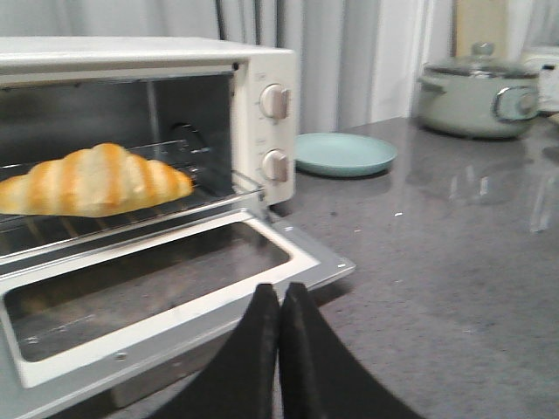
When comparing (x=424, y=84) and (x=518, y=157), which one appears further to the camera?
(x=424, y=84)

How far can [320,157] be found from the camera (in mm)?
753

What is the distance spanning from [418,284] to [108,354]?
279mm

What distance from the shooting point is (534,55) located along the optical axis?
1117mm

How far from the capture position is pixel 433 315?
1.221ft

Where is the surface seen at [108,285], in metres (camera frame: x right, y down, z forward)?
(-0.159, 0.086, 0.403)

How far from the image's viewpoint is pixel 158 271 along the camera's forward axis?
42.6 cm

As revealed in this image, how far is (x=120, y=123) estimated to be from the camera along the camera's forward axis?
0.574m

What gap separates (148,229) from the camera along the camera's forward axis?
16.77 inches

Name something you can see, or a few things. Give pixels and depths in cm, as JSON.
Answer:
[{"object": "grey-green lidded pot", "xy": [476, 100], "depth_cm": 84.2}]

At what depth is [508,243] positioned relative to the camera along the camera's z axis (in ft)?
1.606

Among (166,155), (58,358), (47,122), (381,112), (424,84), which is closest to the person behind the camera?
(58,358)

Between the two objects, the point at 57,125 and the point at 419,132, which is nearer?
the point at 57,125

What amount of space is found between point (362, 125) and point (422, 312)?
67.0cm

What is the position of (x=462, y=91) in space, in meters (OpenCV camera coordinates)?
(0.359, -0.199, 0.854)

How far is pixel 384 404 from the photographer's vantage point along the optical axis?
6.4cm

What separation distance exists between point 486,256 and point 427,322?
14.4 centimetres

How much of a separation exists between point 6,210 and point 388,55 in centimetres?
88.6
